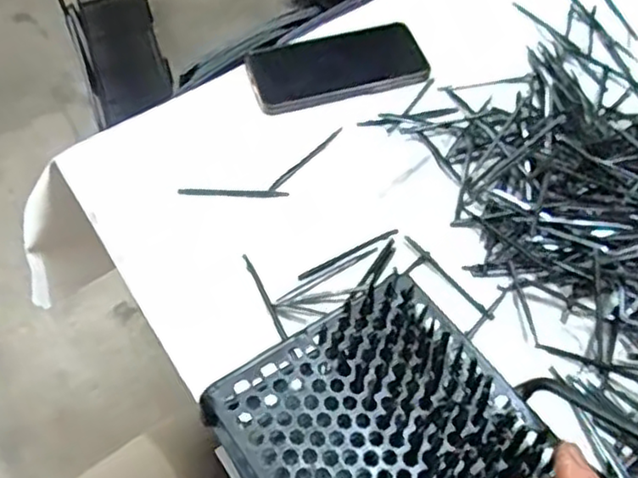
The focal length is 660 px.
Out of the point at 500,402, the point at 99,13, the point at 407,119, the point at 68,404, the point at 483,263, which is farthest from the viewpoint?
the point at 99,13

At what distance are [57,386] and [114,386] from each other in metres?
0.097

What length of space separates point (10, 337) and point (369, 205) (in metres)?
0.859

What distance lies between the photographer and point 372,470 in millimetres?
343

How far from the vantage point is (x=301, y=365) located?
372 mm

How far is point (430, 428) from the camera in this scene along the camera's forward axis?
357 millimetres

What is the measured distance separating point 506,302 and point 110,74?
1232 millimetres

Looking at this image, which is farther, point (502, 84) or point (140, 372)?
point (140, 372)

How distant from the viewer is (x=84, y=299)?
1.179 m

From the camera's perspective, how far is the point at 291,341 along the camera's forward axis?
0.380 metres

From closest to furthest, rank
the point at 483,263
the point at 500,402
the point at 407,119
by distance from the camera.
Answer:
the point at 500,402 → the point at 483,263 → the point at 407,119

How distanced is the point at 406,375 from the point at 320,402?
2.01 inches

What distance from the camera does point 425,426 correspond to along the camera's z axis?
0.357m

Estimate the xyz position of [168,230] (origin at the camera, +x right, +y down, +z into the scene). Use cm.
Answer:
(-12.0, -0.7, 53.0)

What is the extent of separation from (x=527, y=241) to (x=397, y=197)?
0.356 feet

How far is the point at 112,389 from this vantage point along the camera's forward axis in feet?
3.547

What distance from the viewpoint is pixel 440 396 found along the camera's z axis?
0.365 meters

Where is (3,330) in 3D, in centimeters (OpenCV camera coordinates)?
(-54.8, 16.0, 115.4)

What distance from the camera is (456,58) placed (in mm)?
641

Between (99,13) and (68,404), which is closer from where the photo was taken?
(68,404)

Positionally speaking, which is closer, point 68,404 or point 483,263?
point 483,263

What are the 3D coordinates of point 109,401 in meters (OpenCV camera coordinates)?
(-0.337, 0.262, 1.071)

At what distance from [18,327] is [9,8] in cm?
100.3
